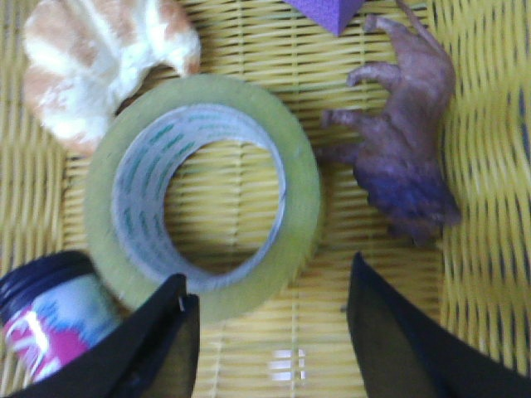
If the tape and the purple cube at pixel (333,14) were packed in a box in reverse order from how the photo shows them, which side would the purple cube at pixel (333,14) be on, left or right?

Left.

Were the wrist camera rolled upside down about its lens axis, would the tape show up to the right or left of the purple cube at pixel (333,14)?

Right.

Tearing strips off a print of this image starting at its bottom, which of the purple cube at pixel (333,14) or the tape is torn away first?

The tape.

